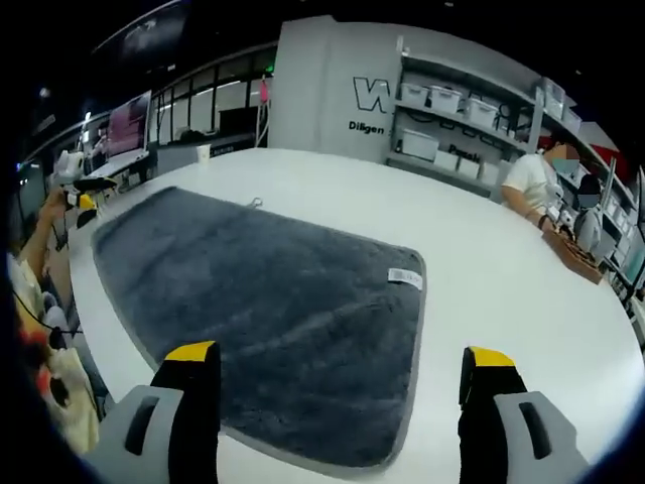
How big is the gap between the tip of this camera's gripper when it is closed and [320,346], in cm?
7.5

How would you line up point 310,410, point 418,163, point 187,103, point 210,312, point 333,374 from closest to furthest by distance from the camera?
point 310,410 < point 333,374 < point 210,312 < point 418,163 < point 187,103

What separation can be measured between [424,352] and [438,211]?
1.570ft

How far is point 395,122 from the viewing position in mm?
2124

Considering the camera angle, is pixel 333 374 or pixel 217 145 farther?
pixel 217 145

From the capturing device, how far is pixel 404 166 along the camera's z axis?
2297 mm

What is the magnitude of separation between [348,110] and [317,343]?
9.227ft

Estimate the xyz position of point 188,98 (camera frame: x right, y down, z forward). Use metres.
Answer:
(-3.438, -3.634, 3.194)

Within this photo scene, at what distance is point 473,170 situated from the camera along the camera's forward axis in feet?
5.988

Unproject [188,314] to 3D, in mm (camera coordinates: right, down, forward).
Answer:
(-161, 71, 191)

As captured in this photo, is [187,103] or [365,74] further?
[187,103]

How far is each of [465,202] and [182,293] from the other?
90.5 centimetres

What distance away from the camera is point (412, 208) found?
539 mm

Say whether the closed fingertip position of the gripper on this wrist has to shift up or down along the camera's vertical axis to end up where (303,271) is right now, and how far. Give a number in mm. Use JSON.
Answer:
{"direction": "up", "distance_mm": 28}

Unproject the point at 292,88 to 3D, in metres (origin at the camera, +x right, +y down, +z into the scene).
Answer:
(-0.531, -2.135, 2.166)

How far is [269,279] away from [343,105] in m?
2.760

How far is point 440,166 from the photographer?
6.192 ft

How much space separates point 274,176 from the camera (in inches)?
25.46

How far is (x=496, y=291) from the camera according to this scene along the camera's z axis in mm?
285

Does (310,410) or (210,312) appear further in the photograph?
(210,312)

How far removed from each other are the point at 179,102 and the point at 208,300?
20.097 ft

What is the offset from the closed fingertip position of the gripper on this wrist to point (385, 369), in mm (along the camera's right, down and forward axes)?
(37, 55, 43)

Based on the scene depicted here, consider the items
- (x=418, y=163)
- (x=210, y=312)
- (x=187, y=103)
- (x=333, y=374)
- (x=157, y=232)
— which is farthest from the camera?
(x=187, y=103)

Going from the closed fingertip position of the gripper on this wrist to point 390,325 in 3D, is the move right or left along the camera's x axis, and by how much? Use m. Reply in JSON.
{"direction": "right", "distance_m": 0.050}

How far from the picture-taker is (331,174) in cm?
72.2

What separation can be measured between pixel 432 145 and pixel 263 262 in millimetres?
2265

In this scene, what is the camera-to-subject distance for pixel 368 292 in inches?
9.91
